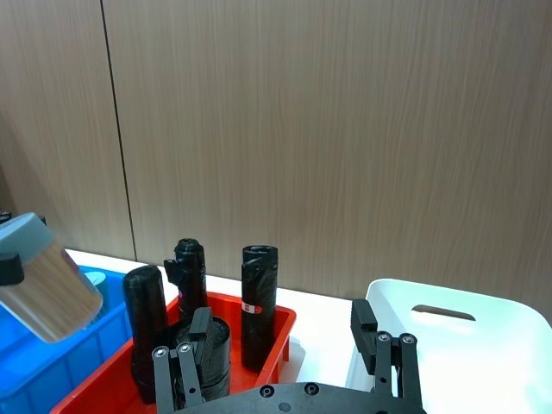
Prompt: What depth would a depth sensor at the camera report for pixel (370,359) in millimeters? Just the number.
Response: 133

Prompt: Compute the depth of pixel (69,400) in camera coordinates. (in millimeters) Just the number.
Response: 318

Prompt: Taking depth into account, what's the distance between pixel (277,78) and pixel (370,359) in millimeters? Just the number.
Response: 488

